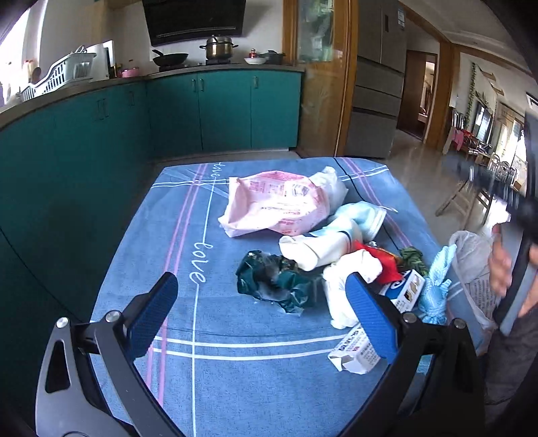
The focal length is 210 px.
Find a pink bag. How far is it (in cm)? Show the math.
Pixel: (276, 205)
Edges: (227, 204), (329, 203)
Span in pixels = sqrt((329 - 227)^2 + (204 - 203)^2) = 102 px
Real span ≈ 13.5 cm
Distance from the camera = focal length * real span / span in pixels = 210 * 13.5 / 102 = 27.8 cm
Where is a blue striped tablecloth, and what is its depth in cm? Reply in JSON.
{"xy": [208, 380], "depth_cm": 13.9}
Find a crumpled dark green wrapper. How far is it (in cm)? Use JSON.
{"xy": [272, 284], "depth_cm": 19.0}
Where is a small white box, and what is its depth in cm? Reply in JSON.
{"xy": [353, 350], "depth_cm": 13.5}
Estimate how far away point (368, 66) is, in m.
1.275
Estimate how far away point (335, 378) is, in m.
0.139
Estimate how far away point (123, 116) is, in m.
0.921
